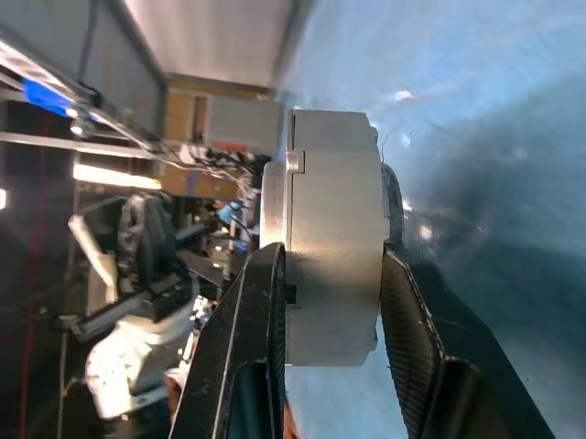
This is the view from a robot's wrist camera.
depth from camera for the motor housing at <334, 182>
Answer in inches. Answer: Approx. 3.8 in
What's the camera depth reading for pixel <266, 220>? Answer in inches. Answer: Approx. 4.1 in
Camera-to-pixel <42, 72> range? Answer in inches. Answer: Approx. 19.4 in
